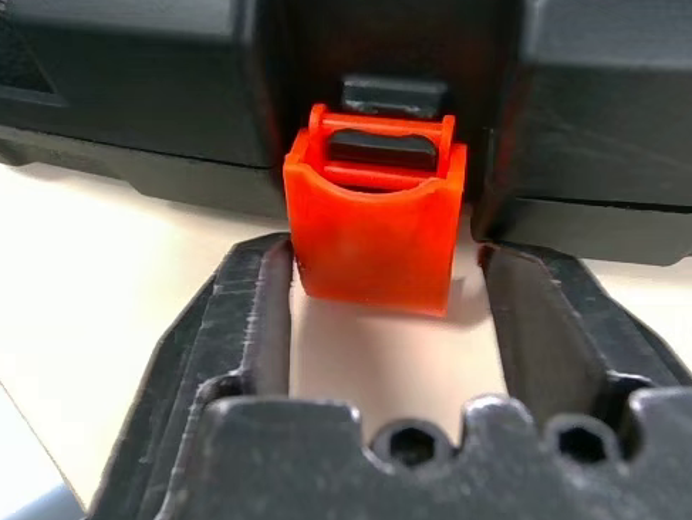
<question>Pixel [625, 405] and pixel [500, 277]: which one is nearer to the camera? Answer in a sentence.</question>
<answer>Between pixel [625, 405] and pixel [500, 277], the lens is nearest to pixel [625, 405].</answer>
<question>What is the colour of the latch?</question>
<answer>The latch is a bright reddish-orange.</answer>
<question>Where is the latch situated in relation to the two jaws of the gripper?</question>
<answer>The latch is situated between the tips of the two gripper jaws.</answer>
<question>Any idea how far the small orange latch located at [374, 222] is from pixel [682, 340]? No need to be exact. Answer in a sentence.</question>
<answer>The distance from the small orange latch located at [374, 222] to pixel [682, 340] is 6 centimetres.</answer>
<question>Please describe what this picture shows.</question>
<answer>The picture shows the two dark jaws of a gripper positioned around a reddish-orange latch on a black, case-like object that rests on a pale surface.</answer>
